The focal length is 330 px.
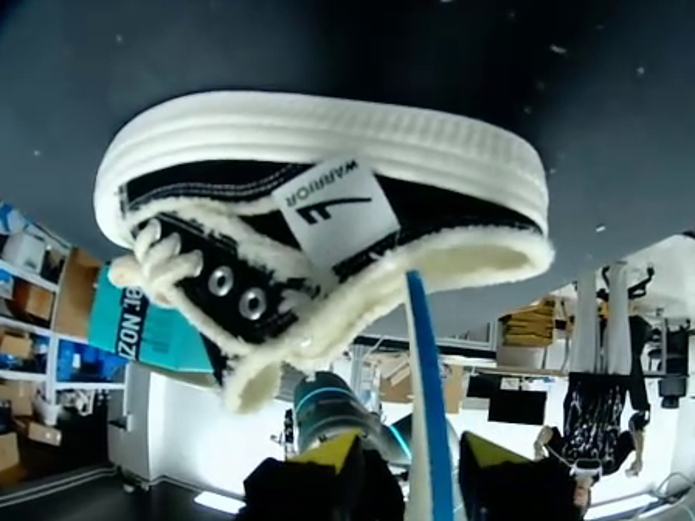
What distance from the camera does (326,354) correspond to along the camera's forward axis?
0.571 feet

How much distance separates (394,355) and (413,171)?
1.475 m

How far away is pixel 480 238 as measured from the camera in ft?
0.364

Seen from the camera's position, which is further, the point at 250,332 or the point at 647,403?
the point at 647,403

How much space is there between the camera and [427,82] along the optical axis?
108 mm

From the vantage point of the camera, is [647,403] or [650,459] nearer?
[647,403]

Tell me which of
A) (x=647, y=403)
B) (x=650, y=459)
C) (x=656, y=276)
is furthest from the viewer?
(x=650, y=459)

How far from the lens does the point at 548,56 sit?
79 millimetres

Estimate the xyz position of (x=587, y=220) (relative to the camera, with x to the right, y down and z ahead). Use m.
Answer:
(0.144, -0.030, 0.160)

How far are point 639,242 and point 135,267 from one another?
0.317 m

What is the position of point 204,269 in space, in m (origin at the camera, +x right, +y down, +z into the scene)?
(-0.058, 0.002, 0.122)

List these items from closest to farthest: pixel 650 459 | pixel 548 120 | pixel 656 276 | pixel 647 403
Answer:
pixel 548 120 → pixel 647 403 → pixel 656 276 → pixel 650 459

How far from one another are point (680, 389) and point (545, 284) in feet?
12.668

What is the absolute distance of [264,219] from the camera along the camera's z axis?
12.2cm

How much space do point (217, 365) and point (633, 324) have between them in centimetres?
275.3

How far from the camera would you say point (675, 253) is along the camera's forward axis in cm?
123.7

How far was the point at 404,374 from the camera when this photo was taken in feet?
5.213

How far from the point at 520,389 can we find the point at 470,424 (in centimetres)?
63.1

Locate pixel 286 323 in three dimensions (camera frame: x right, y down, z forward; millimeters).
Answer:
(-20, 20, 104)

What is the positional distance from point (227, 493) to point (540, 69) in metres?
4.207

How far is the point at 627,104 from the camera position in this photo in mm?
79

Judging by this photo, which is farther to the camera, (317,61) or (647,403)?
(647,403)

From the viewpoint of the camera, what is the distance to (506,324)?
104.79 inches
